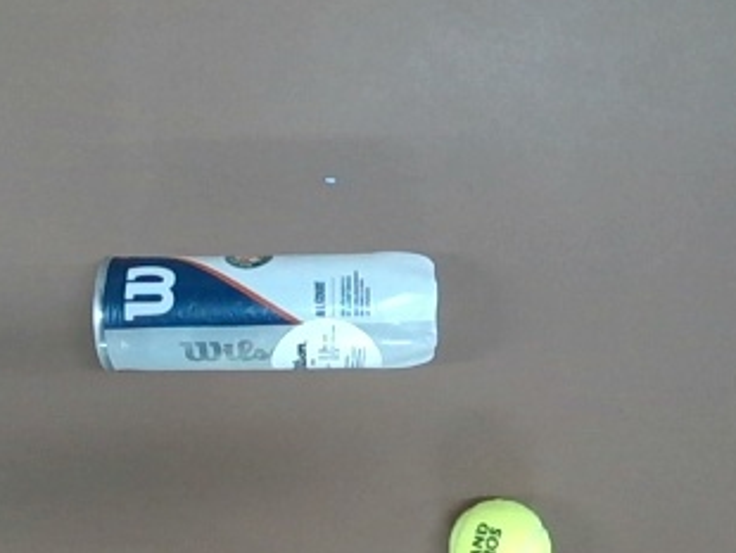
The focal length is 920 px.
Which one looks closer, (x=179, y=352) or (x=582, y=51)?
(x=179, y=352)

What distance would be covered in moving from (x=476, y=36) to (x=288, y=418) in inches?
11.28

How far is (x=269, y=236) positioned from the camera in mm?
625

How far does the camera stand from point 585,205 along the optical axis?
624 mm

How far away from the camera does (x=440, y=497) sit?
64.8cm

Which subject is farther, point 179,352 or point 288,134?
point 288,134

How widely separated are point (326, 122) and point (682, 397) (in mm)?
310

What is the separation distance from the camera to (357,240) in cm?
62.6

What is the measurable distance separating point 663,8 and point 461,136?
0.499 feet

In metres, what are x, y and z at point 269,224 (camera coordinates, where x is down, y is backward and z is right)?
(-0.035, -0.624, -0.067)

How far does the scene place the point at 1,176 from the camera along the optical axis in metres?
0.62

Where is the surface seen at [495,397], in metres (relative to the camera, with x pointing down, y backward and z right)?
(0.085, -0.640, 0.088)

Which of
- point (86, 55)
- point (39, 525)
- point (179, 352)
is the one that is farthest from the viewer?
point (39, 525)

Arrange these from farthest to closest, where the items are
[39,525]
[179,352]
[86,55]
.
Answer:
[39,525], [86,55], [179,352]

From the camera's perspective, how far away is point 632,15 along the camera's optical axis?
1.998ft

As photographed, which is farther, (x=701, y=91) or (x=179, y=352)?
(x=701, y=91)

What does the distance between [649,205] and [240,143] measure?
0.28m

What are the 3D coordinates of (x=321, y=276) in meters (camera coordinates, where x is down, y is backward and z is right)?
(0.001, -0.566, -0.029)

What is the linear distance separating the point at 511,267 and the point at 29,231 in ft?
1.08

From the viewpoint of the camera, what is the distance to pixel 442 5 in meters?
0.61

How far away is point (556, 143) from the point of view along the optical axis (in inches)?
24.35

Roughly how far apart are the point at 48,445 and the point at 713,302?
474 millimetres

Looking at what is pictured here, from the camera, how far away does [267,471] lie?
64.5cm
